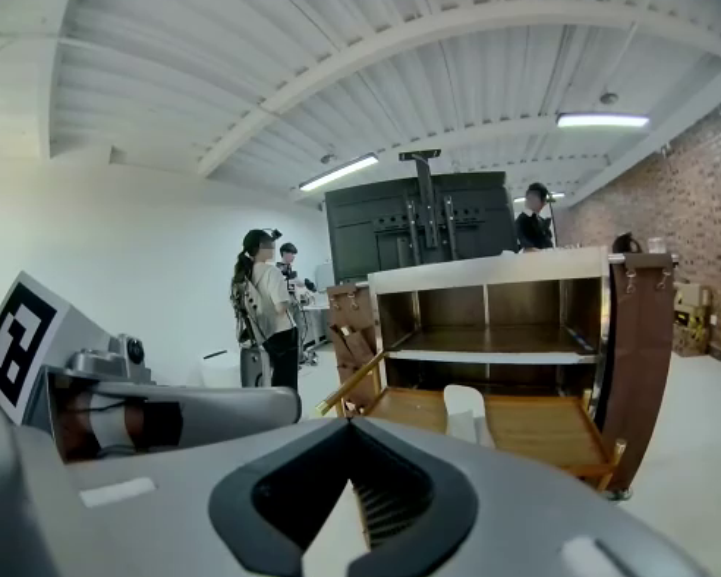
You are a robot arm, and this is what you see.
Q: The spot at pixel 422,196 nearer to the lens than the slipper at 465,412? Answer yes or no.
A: No
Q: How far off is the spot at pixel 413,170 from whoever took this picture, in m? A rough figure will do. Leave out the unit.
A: 3.69
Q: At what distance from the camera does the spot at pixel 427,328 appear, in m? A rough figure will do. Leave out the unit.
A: 1.12
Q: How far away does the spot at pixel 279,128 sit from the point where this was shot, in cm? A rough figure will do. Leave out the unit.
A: 216
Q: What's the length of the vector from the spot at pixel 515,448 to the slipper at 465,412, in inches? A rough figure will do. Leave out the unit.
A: 6
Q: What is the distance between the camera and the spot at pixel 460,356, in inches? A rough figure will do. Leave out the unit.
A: 27
